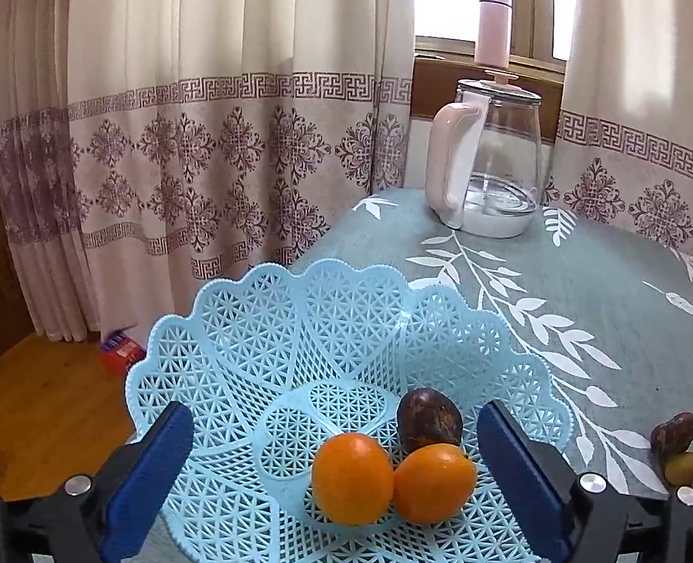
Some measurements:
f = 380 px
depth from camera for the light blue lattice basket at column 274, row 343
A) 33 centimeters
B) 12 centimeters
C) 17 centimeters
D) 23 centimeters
D)
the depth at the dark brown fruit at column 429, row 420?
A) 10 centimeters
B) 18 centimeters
B)
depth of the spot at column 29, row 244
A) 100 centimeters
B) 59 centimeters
A)
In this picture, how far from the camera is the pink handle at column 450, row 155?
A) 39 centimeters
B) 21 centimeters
A)
